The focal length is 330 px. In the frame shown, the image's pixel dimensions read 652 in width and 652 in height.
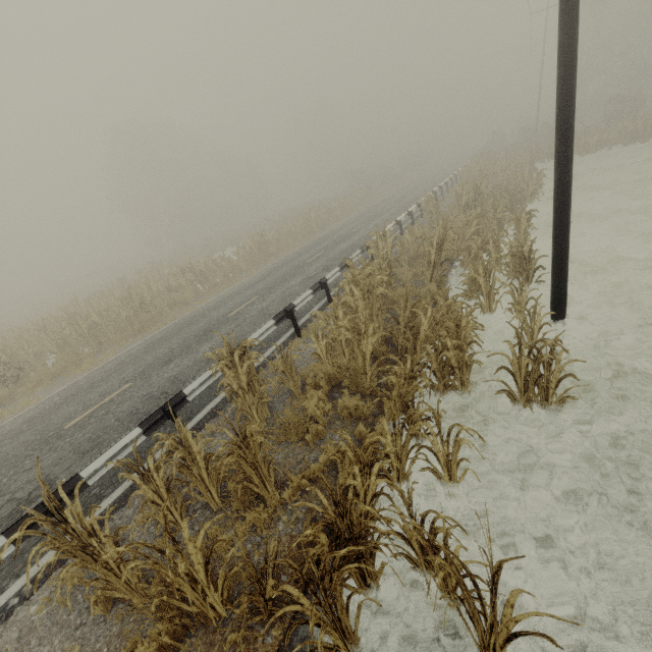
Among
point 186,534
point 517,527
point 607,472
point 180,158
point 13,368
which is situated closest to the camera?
point 186,534

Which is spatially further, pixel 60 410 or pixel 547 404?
pixel 60 410

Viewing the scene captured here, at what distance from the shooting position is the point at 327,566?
3291 millimetres

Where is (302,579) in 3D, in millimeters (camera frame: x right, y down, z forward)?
(-198, 2090, 2691)

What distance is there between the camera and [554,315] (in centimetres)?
691

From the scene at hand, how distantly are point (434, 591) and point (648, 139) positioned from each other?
31.1m

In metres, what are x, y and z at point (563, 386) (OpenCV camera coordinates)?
(4.22, 1.08, 5.79)

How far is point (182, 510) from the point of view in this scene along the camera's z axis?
4.51 m

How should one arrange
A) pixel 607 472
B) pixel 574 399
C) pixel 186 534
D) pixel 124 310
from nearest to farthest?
pixel 186 534 < pixel 607 472 < pixel 574 399 < pixel 124 310

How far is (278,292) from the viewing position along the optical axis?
43.1 feet

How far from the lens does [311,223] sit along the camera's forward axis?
2755cm

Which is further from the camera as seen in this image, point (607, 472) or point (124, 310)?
point (124, 310)

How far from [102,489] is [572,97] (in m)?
10.2

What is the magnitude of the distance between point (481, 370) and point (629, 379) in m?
2.29

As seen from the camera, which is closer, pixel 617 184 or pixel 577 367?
pixel 577 367

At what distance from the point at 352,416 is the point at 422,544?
8.39 ft

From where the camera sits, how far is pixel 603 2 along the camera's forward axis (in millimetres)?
31922

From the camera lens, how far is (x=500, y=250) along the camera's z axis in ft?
32.7

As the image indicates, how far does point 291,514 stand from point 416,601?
1738 millimetres

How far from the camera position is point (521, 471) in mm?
4602

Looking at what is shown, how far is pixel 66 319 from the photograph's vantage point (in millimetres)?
16734
